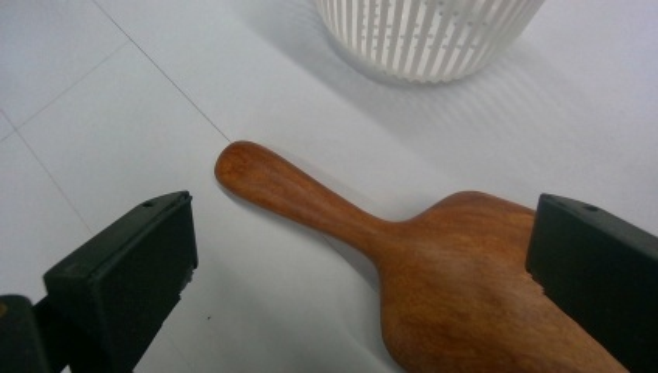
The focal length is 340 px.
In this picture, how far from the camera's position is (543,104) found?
18.9 centimetres

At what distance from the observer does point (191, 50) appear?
0.220 metres

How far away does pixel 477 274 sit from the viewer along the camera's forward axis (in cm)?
12.7

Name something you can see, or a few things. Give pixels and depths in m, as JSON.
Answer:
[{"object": "paddle", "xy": [435, 264], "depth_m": 0.132}]

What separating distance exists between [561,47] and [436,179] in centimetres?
11.2

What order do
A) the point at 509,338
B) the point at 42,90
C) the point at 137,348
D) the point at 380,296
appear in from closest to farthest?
the point at 137,348 → the point at 509,338 → the point at 380,296 → the point at 42,90

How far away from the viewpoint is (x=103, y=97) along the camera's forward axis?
0.707 ft

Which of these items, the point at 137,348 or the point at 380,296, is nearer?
the point at 137,348

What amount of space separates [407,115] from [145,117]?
16.0cm

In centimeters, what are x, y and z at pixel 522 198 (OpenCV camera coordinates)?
(10.1, 0.6, 17.5)

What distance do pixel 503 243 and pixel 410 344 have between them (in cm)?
5.3

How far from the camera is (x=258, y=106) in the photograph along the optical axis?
20.4cm

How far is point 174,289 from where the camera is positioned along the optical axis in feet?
0.264

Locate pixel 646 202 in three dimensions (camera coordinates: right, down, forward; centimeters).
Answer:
(16.1, 0.8, 16.9)

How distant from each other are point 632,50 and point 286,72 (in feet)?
0.661

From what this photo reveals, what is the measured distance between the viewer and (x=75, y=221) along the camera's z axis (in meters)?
0.193

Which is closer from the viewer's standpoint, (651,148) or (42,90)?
(651,148)

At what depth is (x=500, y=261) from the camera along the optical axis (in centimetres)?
12.7
